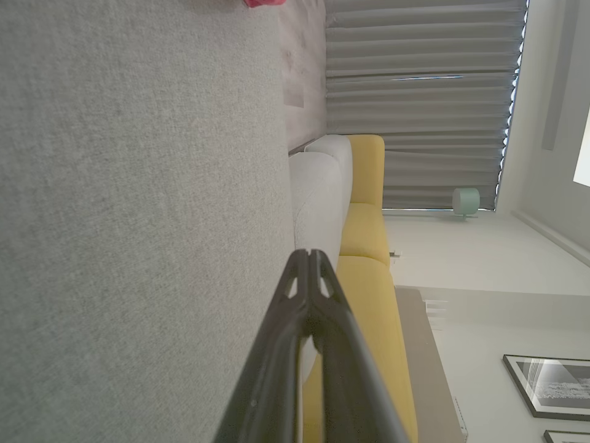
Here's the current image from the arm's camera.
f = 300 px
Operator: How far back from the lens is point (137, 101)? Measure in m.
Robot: Its depth is about 0.147m.
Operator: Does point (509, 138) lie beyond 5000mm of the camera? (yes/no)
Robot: No
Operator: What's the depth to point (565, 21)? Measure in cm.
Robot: Depth: 270.1cm.
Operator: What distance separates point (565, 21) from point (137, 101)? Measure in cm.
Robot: I get 413.4cm.
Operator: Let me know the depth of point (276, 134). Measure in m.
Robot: Roughly 0.352m.
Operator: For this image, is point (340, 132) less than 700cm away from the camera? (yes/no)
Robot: Yes
